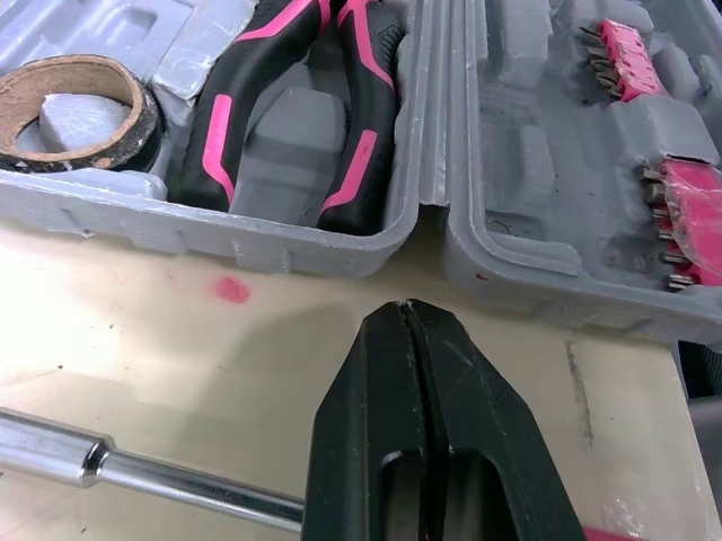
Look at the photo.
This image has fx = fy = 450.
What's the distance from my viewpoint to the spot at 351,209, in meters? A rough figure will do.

0.10 meters

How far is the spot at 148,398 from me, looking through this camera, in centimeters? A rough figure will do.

9 centimeters

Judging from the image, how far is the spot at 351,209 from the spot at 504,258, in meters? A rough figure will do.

0.04 meters

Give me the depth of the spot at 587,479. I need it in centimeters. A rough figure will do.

10 centimeters

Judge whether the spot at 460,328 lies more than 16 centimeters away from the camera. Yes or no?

no

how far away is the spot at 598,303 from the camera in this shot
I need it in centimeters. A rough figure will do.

10 centimeters

